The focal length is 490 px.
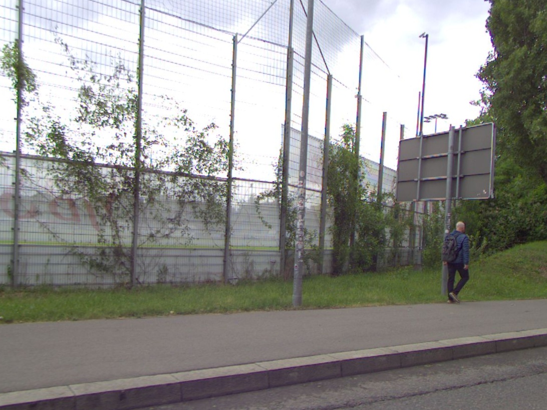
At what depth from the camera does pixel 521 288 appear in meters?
15.1

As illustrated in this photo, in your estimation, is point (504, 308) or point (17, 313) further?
point (504, 308)

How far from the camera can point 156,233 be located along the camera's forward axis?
1120cm

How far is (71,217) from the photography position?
994cm

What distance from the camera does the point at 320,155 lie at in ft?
51.3

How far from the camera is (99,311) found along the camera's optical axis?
730cm

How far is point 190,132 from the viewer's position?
1182 cm

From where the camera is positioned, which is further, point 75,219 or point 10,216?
point 75,219

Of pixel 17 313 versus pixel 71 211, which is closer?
pixel 17 313

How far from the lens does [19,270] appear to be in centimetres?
924

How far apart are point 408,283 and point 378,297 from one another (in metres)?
3.71

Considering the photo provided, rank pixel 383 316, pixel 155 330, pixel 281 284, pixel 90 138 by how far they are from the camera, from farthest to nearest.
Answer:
pixel 281 284 > pixel 90 138 > pixel 383 316 > pixel 155 330

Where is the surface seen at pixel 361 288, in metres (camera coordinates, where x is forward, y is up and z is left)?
(11.69, -1.89, -2.02)

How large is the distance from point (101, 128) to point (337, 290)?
6254mm

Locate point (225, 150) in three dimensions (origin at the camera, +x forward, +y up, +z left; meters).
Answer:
(12.00, 1.26, 1.18)

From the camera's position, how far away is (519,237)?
87.7 feet

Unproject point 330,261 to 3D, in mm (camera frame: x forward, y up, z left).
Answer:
(16488, -1809, -1866)

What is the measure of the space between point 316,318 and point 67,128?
6244 mm

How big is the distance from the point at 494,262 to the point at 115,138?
49.5ft

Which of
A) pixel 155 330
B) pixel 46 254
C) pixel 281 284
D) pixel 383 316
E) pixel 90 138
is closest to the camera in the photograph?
pixel 155 330

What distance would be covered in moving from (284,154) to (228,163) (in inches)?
69.9

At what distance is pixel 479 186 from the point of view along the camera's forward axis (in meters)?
13.2

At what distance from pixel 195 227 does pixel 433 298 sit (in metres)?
5.79
